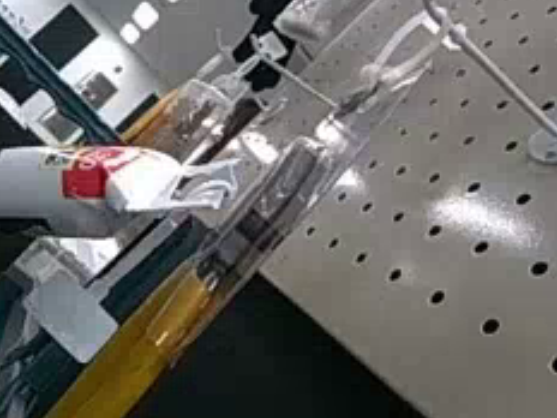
Q1. Taking depth into account, what's the distance between the white hook near (505,85) and the pegboard near (519,267)? A rough figure will do. Say it as you would aloud.
A1. Eight centimetres.

Q2. What is the depth value of the pegboard near (519,267)? A rough figure will do. Say it as you would aloud.
A2. Twenty-one centimetres.

Q3. Tell me the distance between the spot at pixel (174,315) and the spot at pixel (205,306). A rough figure will do. Say it as you would aloud.
A3. One centimetre.

Q4. The white hook near (505,85) — depth? A rough figure will do. Say it as you would aloud.
A4. Twenty-two centimetres.

